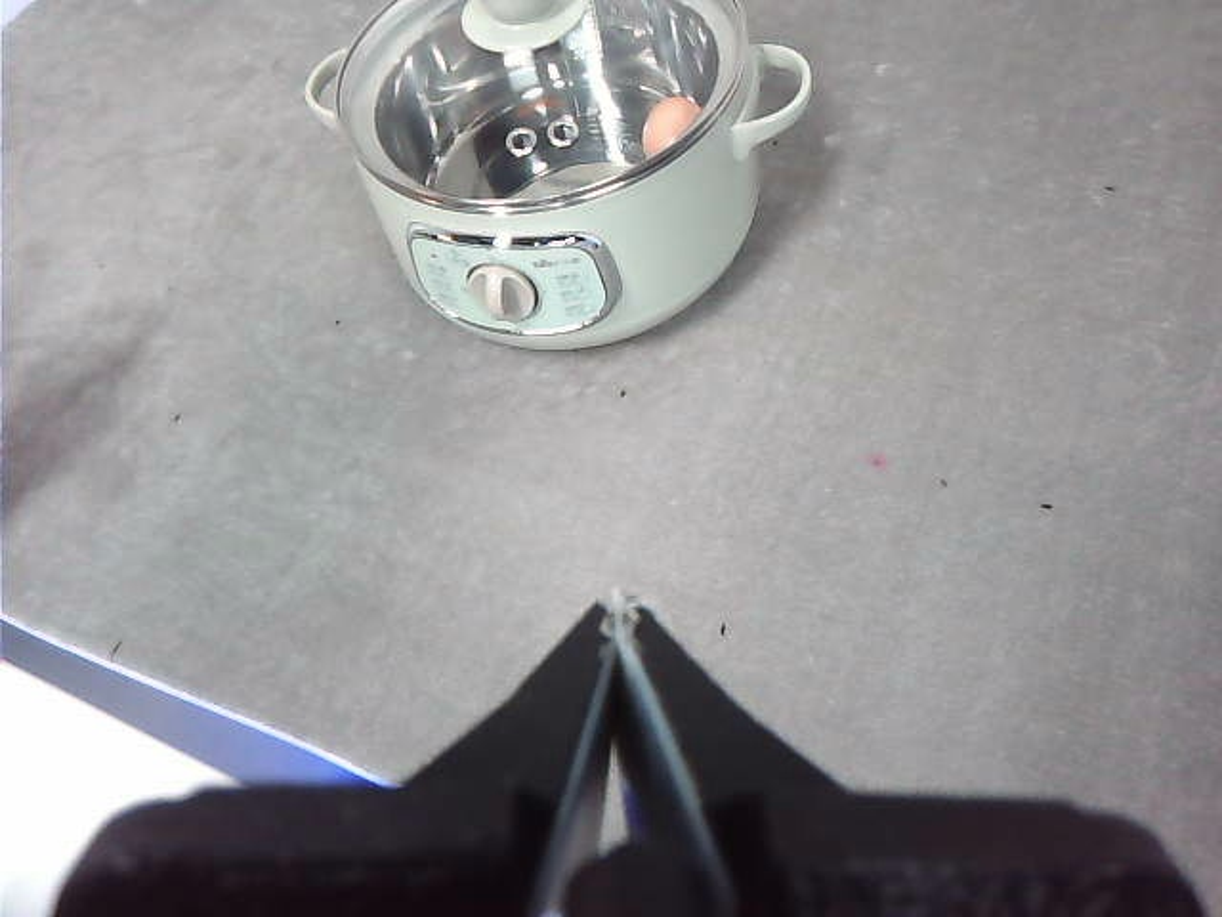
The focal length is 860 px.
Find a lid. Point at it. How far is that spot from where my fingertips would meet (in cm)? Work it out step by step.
Where the fingertips would meet: pixel (625, 622), depth ~ 13.4 cm
Lid: pixel (499, 106), depth ~ 57.0 cm
Ahead = object depth - fingertip depth = 57.0 - 13.4 = 43.6 cm
Right of the fingertips ~ -8.4 cm
Down from the fingertips ~ -25.7 cm
Distance = sqrt(ahead**2 + right**2 + down**2) = sqrt(43.6**2 + (-8.4)**2 + (-25.7)**2) = 51.3 cm
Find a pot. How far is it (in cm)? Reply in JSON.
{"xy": [558, 151], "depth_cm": 59.2}
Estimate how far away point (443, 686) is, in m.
0.458
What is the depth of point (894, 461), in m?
0.485
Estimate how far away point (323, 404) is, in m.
0.564
